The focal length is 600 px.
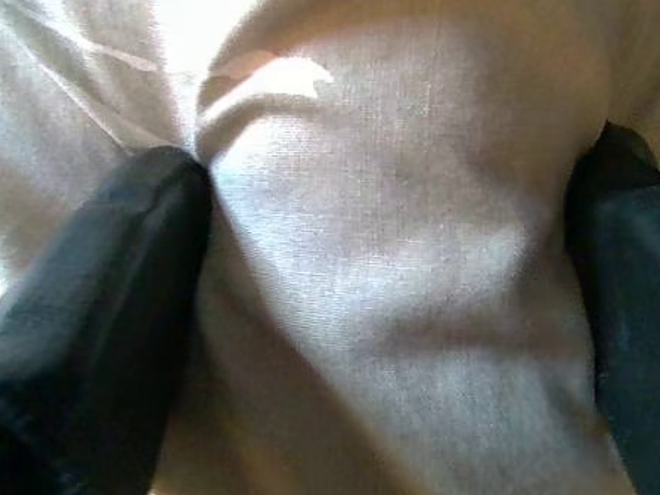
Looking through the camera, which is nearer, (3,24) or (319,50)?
(319,50)

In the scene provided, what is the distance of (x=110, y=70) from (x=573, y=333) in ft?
0.250

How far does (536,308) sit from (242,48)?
0.050 m

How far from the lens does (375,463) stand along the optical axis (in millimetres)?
77

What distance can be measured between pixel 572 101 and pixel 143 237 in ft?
0.177

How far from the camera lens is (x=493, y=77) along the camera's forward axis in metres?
0.066

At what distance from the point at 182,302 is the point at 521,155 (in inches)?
1.82

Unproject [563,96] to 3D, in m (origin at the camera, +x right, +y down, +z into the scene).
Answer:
(0.028, -0.018, 0.070)

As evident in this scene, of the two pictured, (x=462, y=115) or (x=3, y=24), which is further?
(x=3, y=24)

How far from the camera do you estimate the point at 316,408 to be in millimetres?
78

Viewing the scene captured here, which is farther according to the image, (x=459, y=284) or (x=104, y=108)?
(x=104, y=108)

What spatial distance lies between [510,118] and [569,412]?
0.038m

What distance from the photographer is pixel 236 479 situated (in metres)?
0.081

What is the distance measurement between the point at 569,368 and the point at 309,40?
52 mm

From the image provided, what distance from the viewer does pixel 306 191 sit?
75 millimetres

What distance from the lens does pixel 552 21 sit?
2.61 inches

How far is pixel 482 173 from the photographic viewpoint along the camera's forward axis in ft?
0.228

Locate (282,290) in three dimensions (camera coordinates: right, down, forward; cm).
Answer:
(-0.6, 0.5, 7.7)

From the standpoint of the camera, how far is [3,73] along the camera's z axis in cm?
9.4

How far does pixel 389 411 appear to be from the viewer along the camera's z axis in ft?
0.244

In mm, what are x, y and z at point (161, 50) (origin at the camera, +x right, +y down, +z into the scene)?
(-24, -28, 86)
